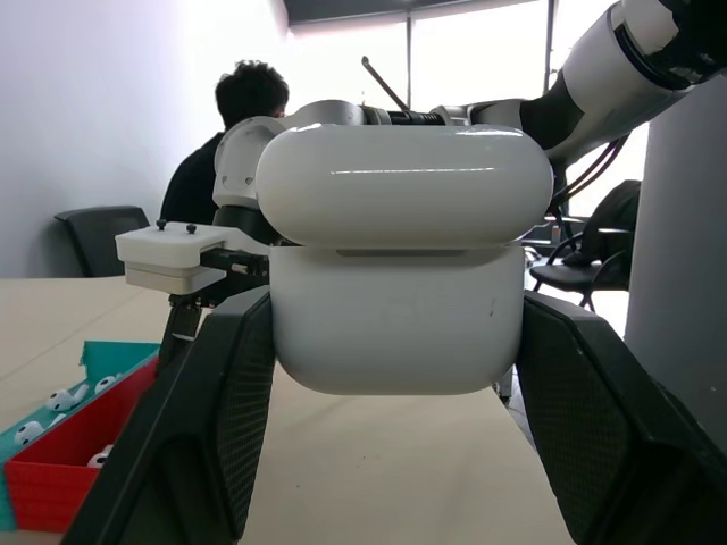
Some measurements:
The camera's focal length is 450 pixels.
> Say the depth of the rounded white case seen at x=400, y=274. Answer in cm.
8.4 centimeters
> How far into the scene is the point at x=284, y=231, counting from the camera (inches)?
3.2 inches
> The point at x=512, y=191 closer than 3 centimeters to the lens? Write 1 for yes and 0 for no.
0
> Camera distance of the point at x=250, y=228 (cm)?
26.8 centimeters
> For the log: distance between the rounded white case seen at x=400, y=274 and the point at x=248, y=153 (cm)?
23.0 centimeters
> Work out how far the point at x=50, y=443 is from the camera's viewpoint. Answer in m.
0.233 meters
